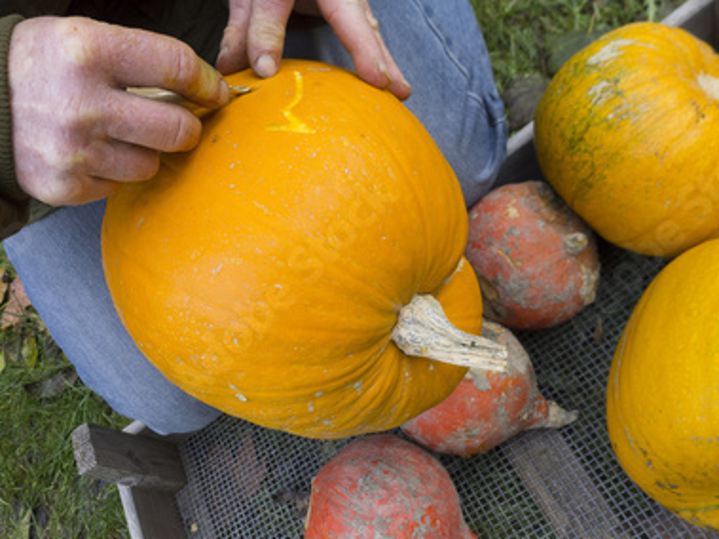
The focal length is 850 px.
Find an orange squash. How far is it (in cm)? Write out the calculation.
Location: (300, 259)
Opposite edges: (160, 171), (497, 365)
Size in pixels = sqrt((497 - 160)^2 + (365 - 171)^2) = 389 px
True size: about 25.3 cm
Distance from the camera = focal length * true size / size in pixels = 850 * 25.3 / 389 = 55.3 cm
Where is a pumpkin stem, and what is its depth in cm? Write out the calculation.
Location: (444, 338)
Opposite edges: (399, 317), (505, 365)
Size in pixels = sqrt((505 - 399)^2 + (365 - 317)^2) = 116 px
True size: about 7.8 cm
Distance from the camera = focal length * true size / size in pixels = 850 * 7.8 / 116 = 57.2 cm
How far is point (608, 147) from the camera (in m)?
0.754
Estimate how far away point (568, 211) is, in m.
0.827
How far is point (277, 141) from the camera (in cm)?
54.2
